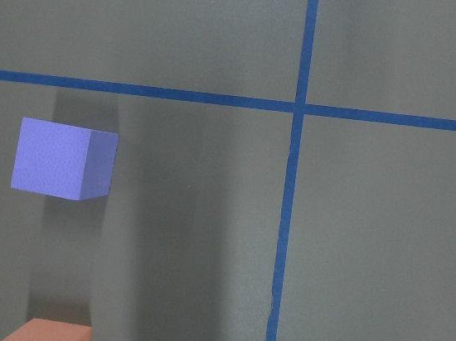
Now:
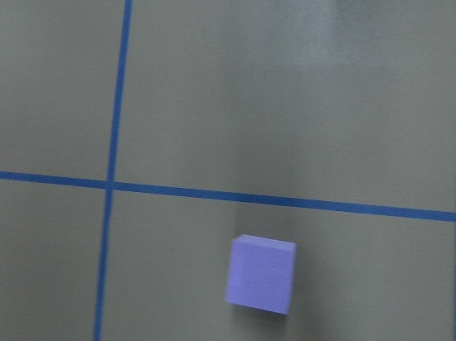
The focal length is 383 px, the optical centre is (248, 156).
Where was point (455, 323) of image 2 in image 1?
[287, 221]
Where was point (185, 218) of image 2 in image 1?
out of view
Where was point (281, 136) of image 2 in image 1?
[110, 11]
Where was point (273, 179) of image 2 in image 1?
[99, 61]
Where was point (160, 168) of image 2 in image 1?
out of view
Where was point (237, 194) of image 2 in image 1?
[57, 79]
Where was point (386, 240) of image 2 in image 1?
[221, 132]
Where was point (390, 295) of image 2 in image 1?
[221, 192]
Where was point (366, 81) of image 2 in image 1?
out of view
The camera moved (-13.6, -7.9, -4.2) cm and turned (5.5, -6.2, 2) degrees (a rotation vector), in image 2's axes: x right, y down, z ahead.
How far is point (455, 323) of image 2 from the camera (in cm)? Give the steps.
Same point in image 1: (287, 221)
Lens distortion: small
Without the rotation = (287, 221) rotated by (-5.5, 6.2, -2) degrees = (334, 259)
Shift in x = 334 − 455 = -121 px
Pixels from centre = 334 − 248 = 86 px
Depth = (focal length × move right − pixels from centre × move ahead) / shift = (383 × (-13.6) − 86 × (-4.2)) / (-121) = (-5208.8 − (-361.2)) / (-121) = -4847.6 / (-121) = 40.1 cm
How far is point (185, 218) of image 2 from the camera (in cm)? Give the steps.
Same point in image 1: out of view, so can't triangulate
Depth by eye ≈ 45.2 cm
